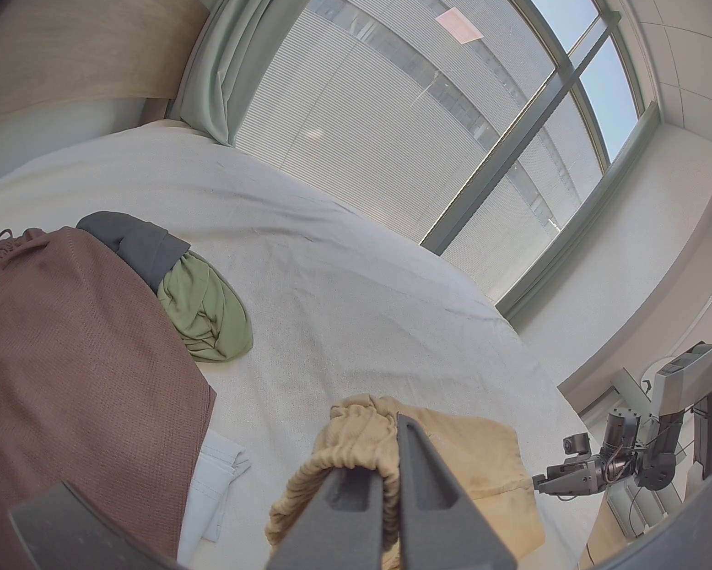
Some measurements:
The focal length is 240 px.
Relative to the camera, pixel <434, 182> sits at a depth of 1330 mm.
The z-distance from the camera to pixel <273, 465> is 181 mm.
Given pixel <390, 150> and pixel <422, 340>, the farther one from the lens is pixel <390, 150>.
